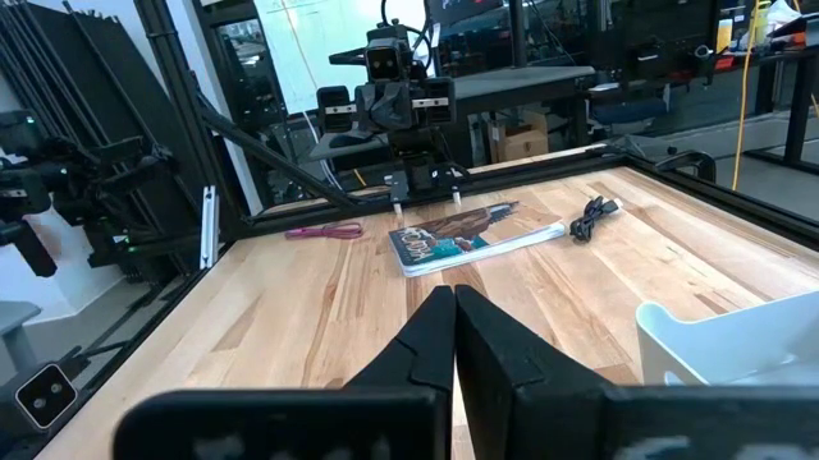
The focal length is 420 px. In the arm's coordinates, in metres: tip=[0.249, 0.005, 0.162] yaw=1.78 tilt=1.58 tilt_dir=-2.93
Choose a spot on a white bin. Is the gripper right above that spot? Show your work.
White bin: pixel (751, 346)
Where the gripper would land: below the image
Error right in the image ≈ 0.187 m
Error up in the image ≈ 0.132 m
Image right, in the arm's axes = (cos(yaw), sin(yaw)) = (cos(1.78), sin(1.78)) = (-0.208, 0.978)
Image up, in the arm's axes = (-sin(yaw), cos(yaw)) = (-0.978, -0.208)
Move = error right × image right + error up × image up = 0.187 × (-0.208, 0.978) + 0.132 × (-0.978, -0.208) = (-0.168, 0.155) m
Goal = tip + move = (0.249, 0.005) + (-0.168, 0.155) = (0.081, 0.160) m
Length of the move = √((-0.168)² + 0.155²) = 0.229 m
Lined up (within 0.02 m)? 0.229 ≥ 0.02, so no
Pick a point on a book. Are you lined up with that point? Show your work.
Book: pixel (437, 244)
Where the gripper would land: below the image
Error right in the image ≈ -0.014 m
Error up in the image ≈ 0.416 m
Image right, in the arm's axes = (cos(yaw), sin(yaw)) = (cos(1.78), sin(1.78)) = (-0.208, 0.978)
Image up, in the arm's axes = (-sin(yaw), cos(yaw)) = (-0.978, -0.208)
Move = error right × image right + error up × image up = -0.014 × (-0.208, 0.978) + 0.416 × (-0.978, -0.208) = (-0.404, -0.100) m
Goal = tip + move = (0.249, 0.005) + (-0.404, -0.100) = (-0.155, -0.095) m
Length of the move = √((-0.404)² + (-0.100)²) = 0.416 m
Lined up (within 0.02 m)? 0.416 ≥ 0.02, so no
